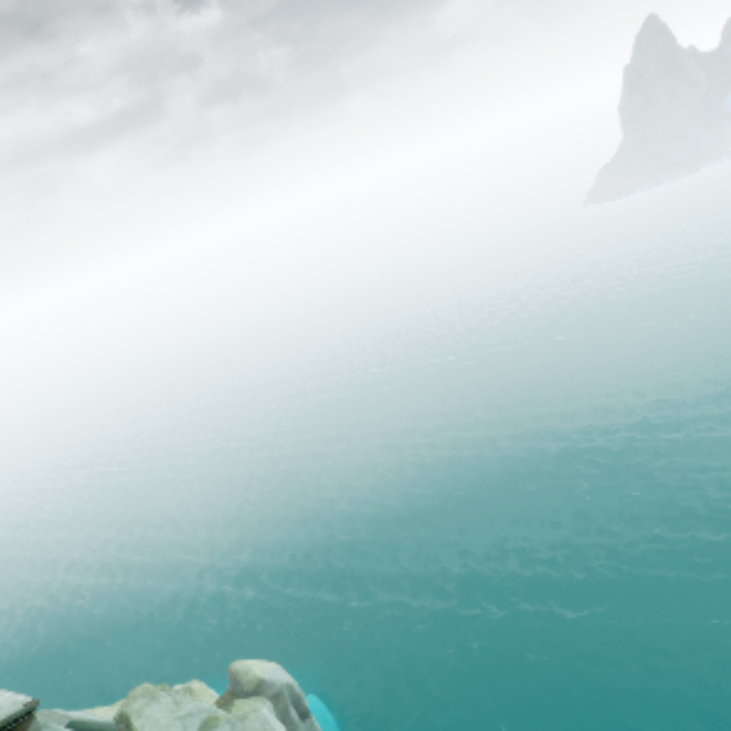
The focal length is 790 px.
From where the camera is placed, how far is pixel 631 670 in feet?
166

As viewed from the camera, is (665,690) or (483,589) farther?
(483,589)

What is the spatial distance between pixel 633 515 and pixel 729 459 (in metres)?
10.3

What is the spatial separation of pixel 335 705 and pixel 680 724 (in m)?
19.7

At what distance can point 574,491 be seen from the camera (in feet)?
270

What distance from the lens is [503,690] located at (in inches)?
1941

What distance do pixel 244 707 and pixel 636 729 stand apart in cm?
2508

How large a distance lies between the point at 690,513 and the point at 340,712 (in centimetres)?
3181

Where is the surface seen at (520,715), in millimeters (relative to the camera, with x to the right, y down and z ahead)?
(8498, 20614, 47508)

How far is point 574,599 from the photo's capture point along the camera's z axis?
5418 cm

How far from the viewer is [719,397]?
266 ft

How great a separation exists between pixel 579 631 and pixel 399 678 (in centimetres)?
1145

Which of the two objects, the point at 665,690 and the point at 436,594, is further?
the point at 436,594

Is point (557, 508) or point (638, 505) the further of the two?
point (557, 508)

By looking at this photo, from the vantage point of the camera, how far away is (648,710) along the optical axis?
4927cm

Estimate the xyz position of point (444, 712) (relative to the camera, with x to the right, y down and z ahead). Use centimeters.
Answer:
(432, 2122, 4834)

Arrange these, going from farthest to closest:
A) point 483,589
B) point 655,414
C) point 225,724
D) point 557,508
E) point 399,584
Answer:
point 655,414 → point 557,508 → point 399,584 → point 483,589 → point 225,724

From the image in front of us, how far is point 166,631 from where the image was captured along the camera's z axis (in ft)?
227

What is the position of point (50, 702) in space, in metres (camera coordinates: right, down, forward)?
(-27.18, 29.38, 62.13)

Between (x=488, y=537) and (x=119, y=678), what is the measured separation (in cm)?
3430

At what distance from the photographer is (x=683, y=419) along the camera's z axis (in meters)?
79.5

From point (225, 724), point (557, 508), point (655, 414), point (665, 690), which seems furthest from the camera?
point (655, 414)

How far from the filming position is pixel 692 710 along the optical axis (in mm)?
50266
